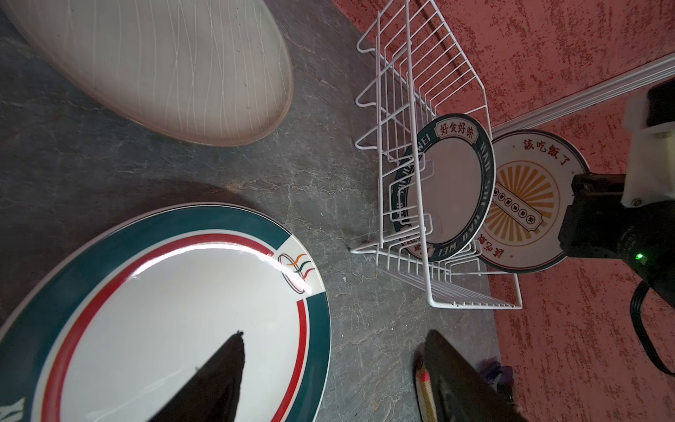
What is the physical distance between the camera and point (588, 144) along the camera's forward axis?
62.1 centimetres

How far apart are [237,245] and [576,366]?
82.3cm

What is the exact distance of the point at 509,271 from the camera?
0.337 m

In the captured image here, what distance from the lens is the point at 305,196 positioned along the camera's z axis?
278mm

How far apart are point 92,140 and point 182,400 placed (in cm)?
18.1

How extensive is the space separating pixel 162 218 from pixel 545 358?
2.857 ft

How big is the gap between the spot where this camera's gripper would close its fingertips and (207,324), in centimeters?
13.1

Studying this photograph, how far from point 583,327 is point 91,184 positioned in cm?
91.2

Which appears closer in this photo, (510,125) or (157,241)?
(157,241)

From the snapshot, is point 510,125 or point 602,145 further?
point 510,125

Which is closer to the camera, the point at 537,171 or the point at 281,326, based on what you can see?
the point at 281,326

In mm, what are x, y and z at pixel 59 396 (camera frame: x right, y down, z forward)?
(-143, 91, 123)

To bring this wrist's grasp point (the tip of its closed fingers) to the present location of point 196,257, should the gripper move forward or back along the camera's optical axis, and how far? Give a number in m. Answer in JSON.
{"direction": "forward", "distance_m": 0.083}

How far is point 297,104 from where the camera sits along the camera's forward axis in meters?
0.298

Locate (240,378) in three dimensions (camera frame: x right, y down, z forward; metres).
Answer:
(-0.037, 0.062, 0.092)

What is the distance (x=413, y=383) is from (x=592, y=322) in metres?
0.542

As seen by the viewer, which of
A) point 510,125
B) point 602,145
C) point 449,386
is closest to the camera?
point 449,386

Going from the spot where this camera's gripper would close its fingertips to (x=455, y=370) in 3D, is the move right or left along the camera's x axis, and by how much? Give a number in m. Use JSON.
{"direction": "right", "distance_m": 0.037}

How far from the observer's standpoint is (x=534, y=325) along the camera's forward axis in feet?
2.087

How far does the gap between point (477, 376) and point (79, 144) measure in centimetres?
24.3

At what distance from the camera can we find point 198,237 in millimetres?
176

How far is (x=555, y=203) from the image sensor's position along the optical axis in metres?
0.315

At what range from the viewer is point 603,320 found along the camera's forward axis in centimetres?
54.9

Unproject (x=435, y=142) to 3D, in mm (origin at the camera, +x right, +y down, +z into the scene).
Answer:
(142, -89, 336)

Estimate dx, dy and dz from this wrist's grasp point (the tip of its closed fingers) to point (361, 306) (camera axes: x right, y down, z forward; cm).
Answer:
(3.5, 6.6, 20.9)

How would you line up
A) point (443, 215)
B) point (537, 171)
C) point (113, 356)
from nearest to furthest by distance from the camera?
point (113, 356)
point (443, 215)
point (537, 171)

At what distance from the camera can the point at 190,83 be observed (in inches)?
8.02
